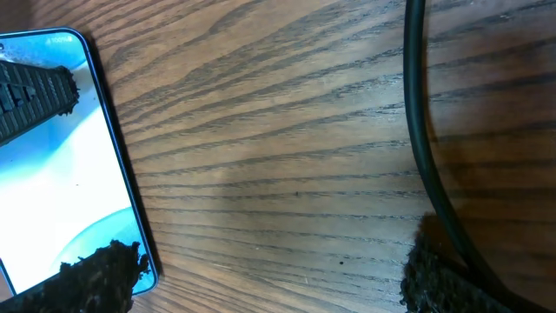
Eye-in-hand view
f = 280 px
In order to align with the phone, should the arm translate left or right?
Answer: left
Distance of the phone from the lens, in mm? A rough figure will do. Number only.
Answer: 171
